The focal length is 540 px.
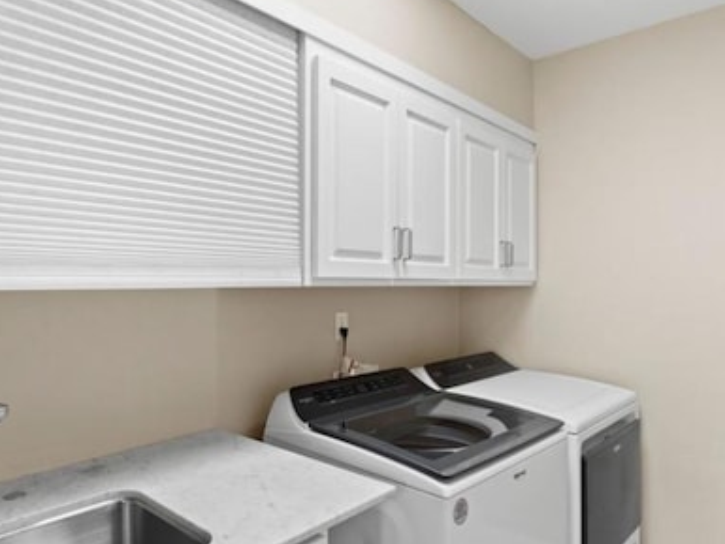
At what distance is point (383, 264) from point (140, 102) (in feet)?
2.89

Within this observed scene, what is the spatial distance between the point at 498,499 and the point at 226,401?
87 centimetres

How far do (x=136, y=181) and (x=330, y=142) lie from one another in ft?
1.99

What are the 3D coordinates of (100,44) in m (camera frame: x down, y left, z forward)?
(-0.47, 0.55, 1.08)

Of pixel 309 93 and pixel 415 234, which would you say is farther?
pixel 415 234

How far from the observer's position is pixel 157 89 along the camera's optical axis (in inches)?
46.8

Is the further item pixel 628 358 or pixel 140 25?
pixel 628 358

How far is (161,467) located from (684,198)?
2.33m

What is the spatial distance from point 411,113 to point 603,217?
1.22 m

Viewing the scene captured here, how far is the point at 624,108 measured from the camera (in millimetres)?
2581

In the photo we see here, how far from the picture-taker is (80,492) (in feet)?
3.92

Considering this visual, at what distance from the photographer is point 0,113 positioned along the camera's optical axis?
94 cm

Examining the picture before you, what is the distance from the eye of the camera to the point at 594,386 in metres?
2.40

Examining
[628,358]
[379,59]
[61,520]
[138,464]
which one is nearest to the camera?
[61,520]

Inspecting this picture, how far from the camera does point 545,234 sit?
2781 millimetres

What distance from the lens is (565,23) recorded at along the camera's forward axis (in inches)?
97.5

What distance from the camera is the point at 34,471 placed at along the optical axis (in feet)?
4.20

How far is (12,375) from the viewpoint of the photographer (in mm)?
1241

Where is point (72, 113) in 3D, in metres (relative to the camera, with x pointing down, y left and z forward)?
(-0.32, 0.58, 1.04)

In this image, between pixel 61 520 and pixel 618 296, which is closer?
pixel 61 520

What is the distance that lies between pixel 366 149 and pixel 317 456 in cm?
94

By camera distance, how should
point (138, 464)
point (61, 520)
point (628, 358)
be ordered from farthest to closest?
point (628, 358) → point (138, 464) → point (61, 520)

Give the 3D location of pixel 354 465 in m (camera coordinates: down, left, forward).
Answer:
(0.53, 0.03, 1.47)
